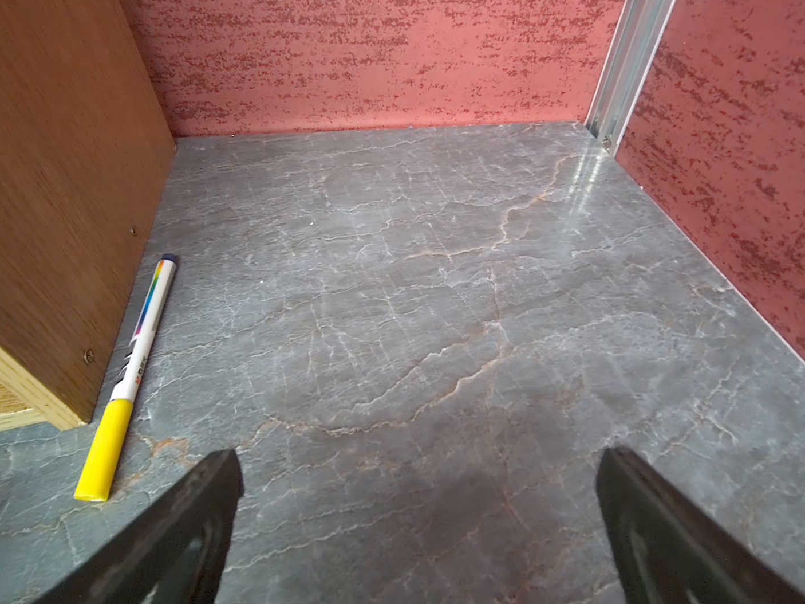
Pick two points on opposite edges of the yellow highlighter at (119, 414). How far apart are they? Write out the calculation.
Actual size: about 13.6 cm
Edges: (89, 501), (176, 257)
Apparent size = sqrt((176 - 89)^2 + (501 - 257)^2) = 259 px
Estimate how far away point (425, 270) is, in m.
0.27
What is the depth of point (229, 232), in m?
0.29
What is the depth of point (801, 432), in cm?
20.0
